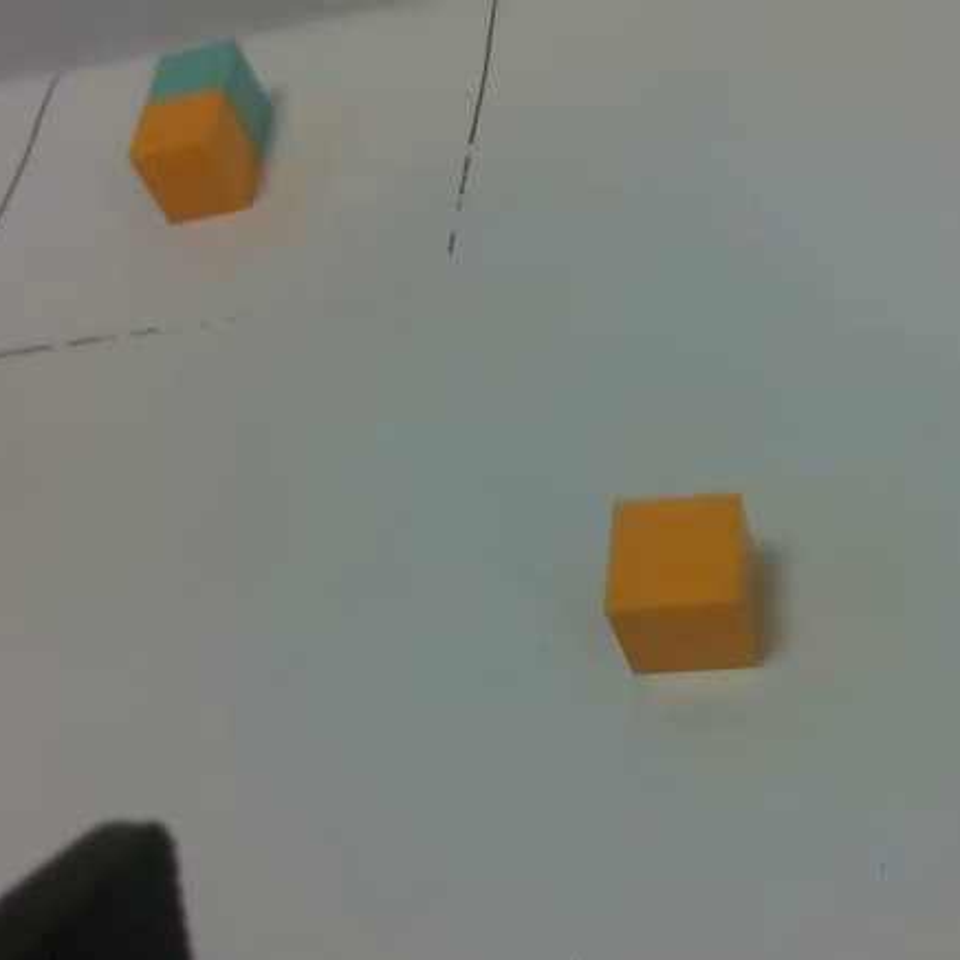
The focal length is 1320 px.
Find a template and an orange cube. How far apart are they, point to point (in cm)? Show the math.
Template: pixel (371, 166), depth ≈ 62.3 cm
Orange cube: pixel (683, 580), depth ≈ 37.6 cm
Offset across the image ≈ 22.9 cm
Depth offset = 62.3 - 37.6 = 24.7 cm
Straight-line distance = √(offset across the image² + depth offset²) = √(22.9² + 24.7²) = 33.7 cm
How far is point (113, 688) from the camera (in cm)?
46.7
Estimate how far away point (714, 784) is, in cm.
38.7
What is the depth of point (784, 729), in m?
0.392
